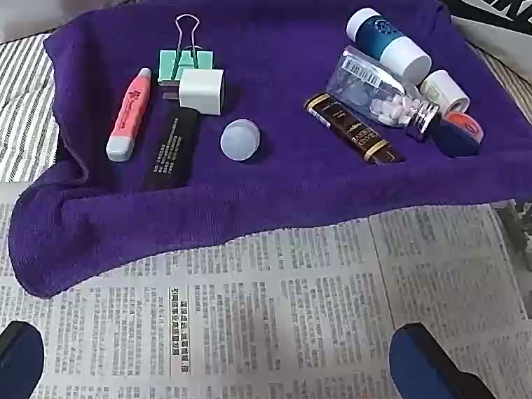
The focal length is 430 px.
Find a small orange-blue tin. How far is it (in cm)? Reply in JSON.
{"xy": [459, 134], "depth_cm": 26.7}
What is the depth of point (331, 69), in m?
0.334
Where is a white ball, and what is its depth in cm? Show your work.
Pixel: (240, 139)
Edge pixels: (232, 160), (249, 121)
Span in the image = sqrt((249 - 232)^2 + (160 - 121)^2) = 43 px
True span ≈ 2.7 cm
Distance from the camera = focal length * true span / span in the image = 430 * 2.7 / 43 = 27.0 cm
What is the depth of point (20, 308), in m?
0.226
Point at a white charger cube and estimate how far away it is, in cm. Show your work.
Pixel: (201, 92)
Edge pixels: (178, 91), (223, 92)
Span in the image = sqrt((223 - 178)^2 + (92 - 91)^2) = 45 px
True span ≈ 3.1 cm
Distance from the camera = focal length * true span / span in the image = 430 * 3.1 / 45 = 29.6 cm
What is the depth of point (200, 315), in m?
0.227
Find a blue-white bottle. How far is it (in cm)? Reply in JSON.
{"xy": [387, 43], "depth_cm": 31.0}
